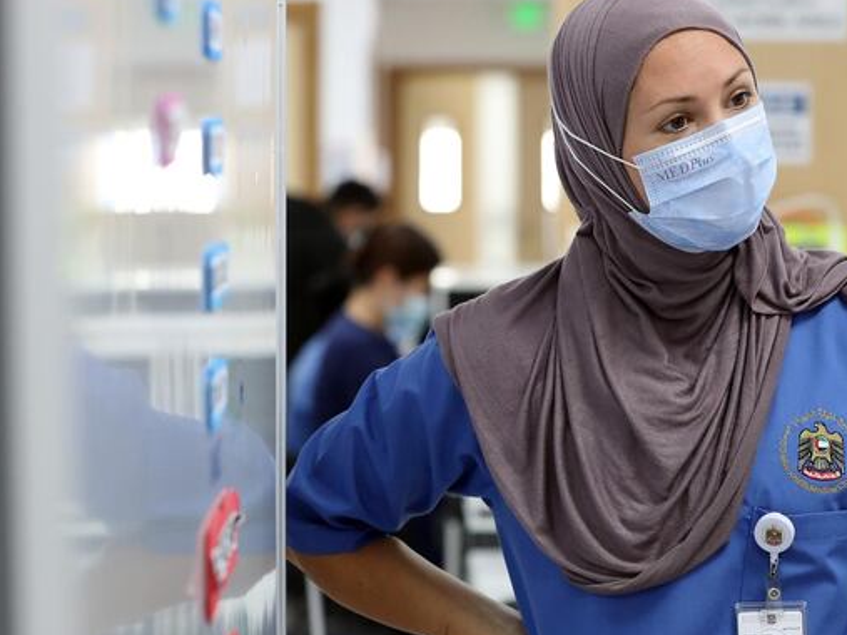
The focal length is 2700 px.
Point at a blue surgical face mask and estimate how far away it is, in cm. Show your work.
Location: (702, 182)
Edge pixels: (605, 189), (775, 172)
Size in the image = sqrt((775 - 605)**2 + (189 - 172)**2) = 171 px
True size ~ 13.6 cm
Depth = focal length * true size / size in the image = 2700 * 13.6 / 171 = 214.7 cm
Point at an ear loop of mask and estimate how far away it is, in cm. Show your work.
Location: (588, 169)
Edge pixels: (550, 109), (637, 211)
Size in the image = sqrt((637 - 550)**2 + (211 - 109)**2) = 134 px
True size ~ 11.0 cm
Depth = focal length * true size / size in the image = 2700 * 11.0 / 134 = 221.6 cm
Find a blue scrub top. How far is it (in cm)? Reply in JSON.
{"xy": [684, 627], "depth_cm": 208.5}
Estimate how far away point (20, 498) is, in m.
1.306
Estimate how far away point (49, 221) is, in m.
1.328
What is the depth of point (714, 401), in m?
2.098
